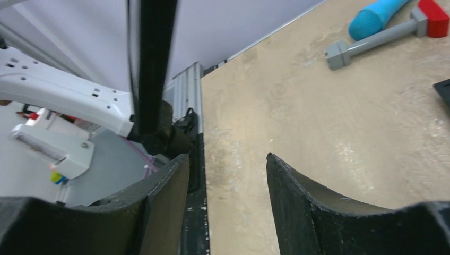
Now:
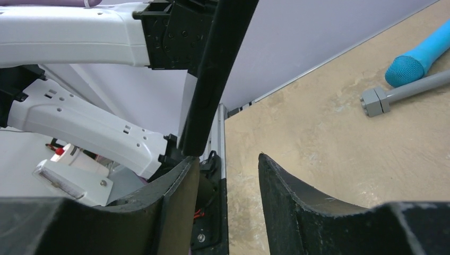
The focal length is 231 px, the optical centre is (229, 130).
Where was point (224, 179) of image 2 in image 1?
[201, 133]
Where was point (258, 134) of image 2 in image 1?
[232, 91]
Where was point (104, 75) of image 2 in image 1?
[71, 33]
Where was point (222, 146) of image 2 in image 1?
[199, 104]
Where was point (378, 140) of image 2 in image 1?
[337, 91]
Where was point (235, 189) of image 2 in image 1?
[212, 142]
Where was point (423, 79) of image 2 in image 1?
[380, 33]
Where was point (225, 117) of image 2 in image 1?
[201, 75]
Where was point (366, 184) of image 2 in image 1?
[324, 130]
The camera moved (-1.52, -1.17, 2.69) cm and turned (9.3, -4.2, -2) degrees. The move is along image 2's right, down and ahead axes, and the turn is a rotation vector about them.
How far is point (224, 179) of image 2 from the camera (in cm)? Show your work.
In image 1: (201, 133)
Lens distortion: small
With the camera's turn undone = (201, 133) rotated by (-9.3, 4.2, 2) degrees = (217, 170)
Parallax in y = 170 − 179 = -9 px, too small to triangulate
Depth ≈ 47.7 cm
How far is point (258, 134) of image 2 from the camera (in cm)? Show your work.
In image 1: (232, 91)
Lens distortion: small
With the camera's turn undone = (232, 91) rotated by (-9.3, 4.2, 2) degrees = (250, 129)
Parallax in x = 250 − 258 = -8 px, too small to triangulate
Depth ≈ 51.0 cm
